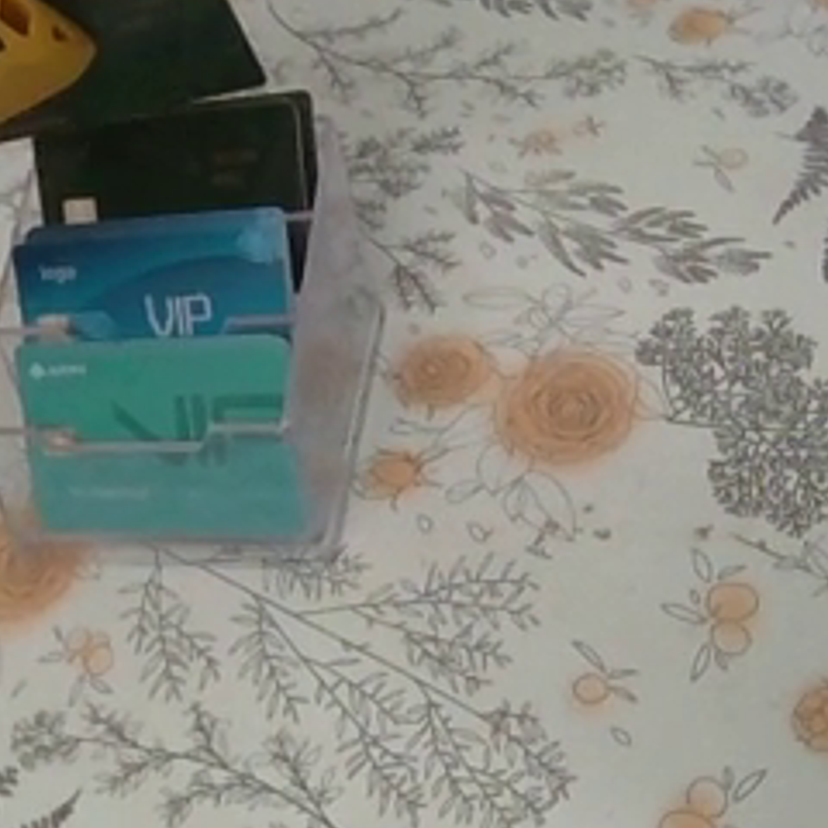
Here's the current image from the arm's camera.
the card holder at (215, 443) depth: 0.385 meters
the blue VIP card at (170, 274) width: 0.035 meters
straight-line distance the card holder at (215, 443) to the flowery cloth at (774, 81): 0.221 meters
